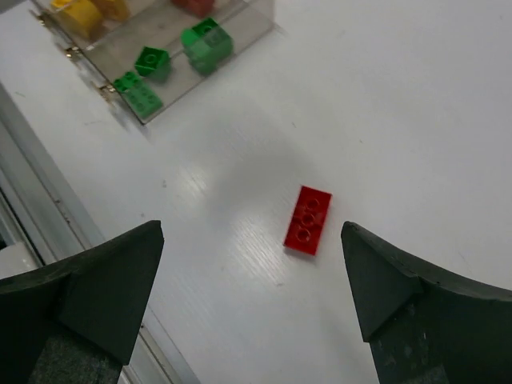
Prompt: Ranked by vertical place in the image, with rank 1 nearest the top edge, which of the yellow brick at pixel (78, 16) or the red lego at pixel (312, 207) has the lower-numbered rank?
Response: The yellow brick.

Prompt: If this photo were flipped top-to-bottom, on which side would the yellow brick at pixel (78, 16) appear, right or left?
Response: Left.

Prompt: If image x increased to the left instead, would the x of the green lego at pixel (206, 43) minus the x of the red lego at pixel (312, 207) be negative or positive?
Response: Positive.

Prompt: Should someone who says the green lego at pixel (206, 43) appears left of the gripper in the wrist camera view be corrected?
Response: No.

Prompt: If this photo were flipped horizontally, left to right, would the yellow brick at pixel (78, 16) be on the left or right side of the red lego at pixel (312, 207)?
Response: Right.

